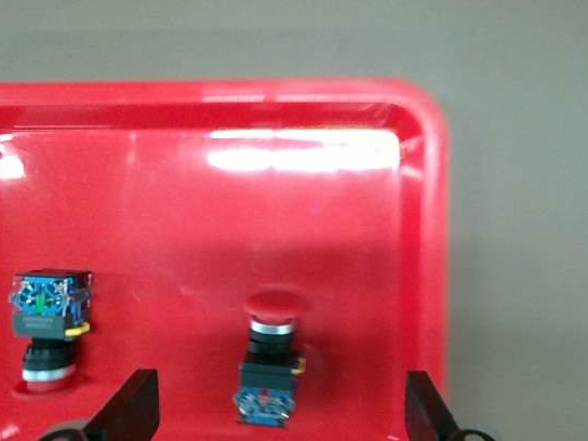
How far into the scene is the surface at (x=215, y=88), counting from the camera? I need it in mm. The depth of the surface at (x=215, y=88) is 254 mm.
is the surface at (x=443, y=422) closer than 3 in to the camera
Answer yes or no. no
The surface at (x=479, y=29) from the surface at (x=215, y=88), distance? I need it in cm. The distance separating the surface at (x=479, y=29) and the surface at (x=215, y=88) is roughly 17.6 cm.
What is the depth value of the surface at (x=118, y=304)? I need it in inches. Looking through the camera, the surface at (x=118, y=304) is about 11.4 in away.
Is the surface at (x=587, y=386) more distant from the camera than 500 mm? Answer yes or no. no
